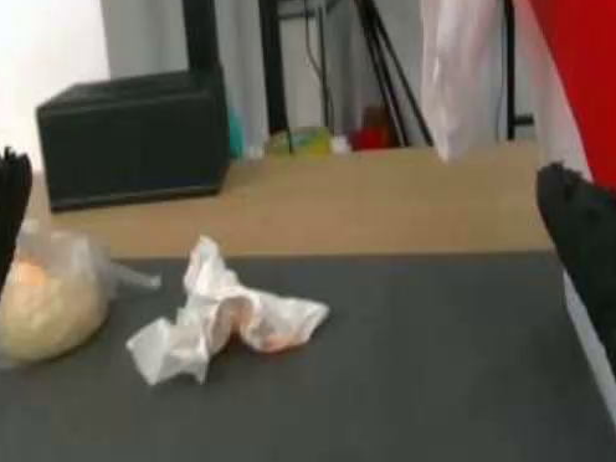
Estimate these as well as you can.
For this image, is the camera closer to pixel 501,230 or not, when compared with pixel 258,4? Yes.
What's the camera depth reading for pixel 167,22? Looks like 92.6 centimetres.
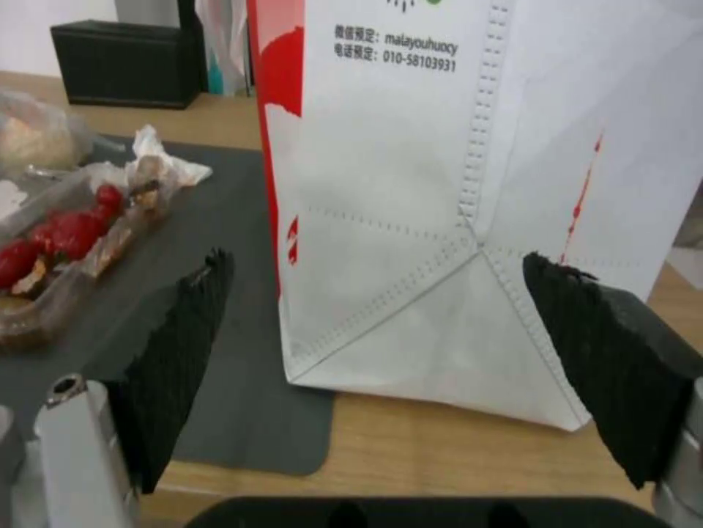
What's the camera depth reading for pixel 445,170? Looks like 17.5 centimetres.
